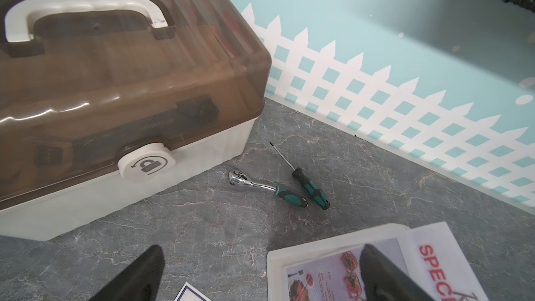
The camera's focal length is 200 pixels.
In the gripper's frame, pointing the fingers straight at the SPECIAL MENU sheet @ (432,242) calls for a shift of 12.8 cm right and 4.3 cm down.
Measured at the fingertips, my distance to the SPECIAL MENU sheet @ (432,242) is 14.1 cm.
